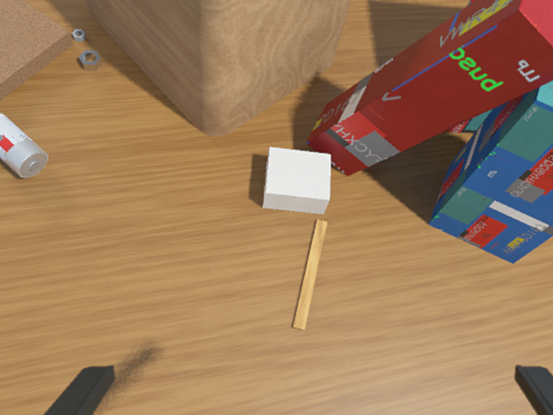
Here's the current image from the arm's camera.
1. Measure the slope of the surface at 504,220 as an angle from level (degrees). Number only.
90
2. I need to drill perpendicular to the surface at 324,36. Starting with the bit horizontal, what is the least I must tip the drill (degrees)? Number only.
0
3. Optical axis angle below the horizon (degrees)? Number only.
63
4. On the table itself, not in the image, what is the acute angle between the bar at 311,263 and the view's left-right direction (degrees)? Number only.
77
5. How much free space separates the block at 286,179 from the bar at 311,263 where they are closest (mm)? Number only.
7
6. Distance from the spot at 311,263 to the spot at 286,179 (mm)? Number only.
70
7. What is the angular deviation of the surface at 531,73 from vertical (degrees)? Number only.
0
